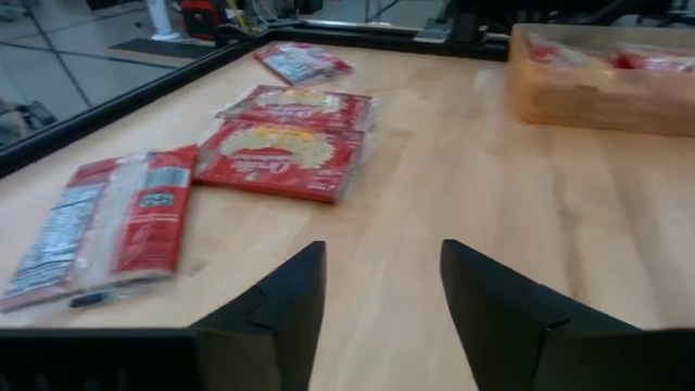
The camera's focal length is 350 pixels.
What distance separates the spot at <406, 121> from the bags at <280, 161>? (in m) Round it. About 0.17m
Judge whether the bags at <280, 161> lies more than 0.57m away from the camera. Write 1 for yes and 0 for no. 0
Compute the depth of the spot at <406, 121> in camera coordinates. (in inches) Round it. About 16in
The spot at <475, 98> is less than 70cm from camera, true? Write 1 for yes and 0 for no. 1
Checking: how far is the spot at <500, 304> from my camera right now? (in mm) About 69mm
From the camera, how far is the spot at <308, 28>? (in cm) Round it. About 71cm
